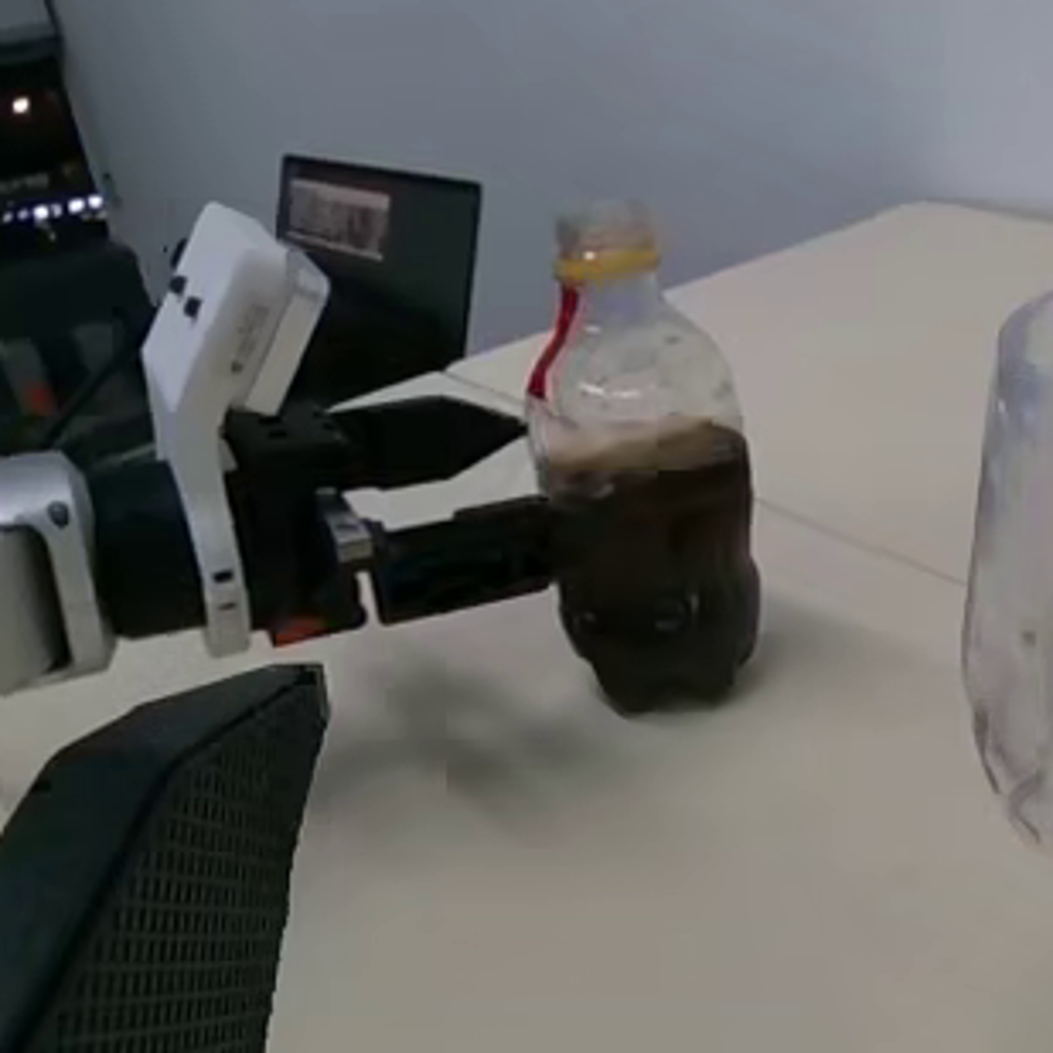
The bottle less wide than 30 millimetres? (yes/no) no
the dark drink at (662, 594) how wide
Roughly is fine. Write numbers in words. fifty-seven millimetres
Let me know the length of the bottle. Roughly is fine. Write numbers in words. one hundred forty-seven millimetres
